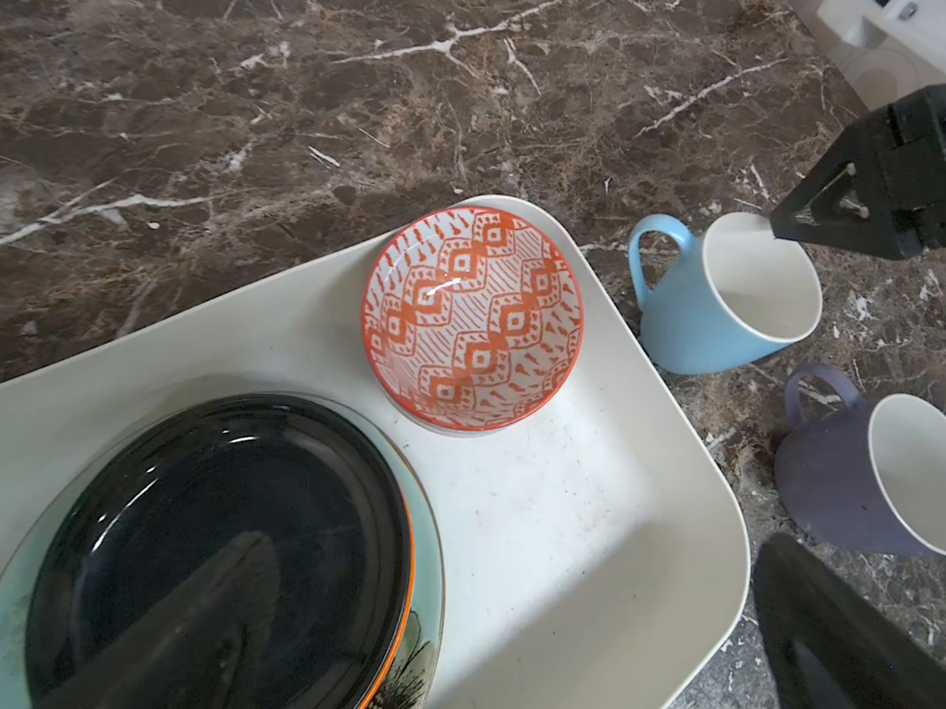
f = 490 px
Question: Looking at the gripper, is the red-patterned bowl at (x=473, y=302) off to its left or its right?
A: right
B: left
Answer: B

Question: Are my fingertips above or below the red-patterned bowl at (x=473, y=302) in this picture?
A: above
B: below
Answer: B

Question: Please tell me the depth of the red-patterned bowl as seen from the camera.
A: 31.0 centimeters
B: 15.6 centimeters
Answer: A

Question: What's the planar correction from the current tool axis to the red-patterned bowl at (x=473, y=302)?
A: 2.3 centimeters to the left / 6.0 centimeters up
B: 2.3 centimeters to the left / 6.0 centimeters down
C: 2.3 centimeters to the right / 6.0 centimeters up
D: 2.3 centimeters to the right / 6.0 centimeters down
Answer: B

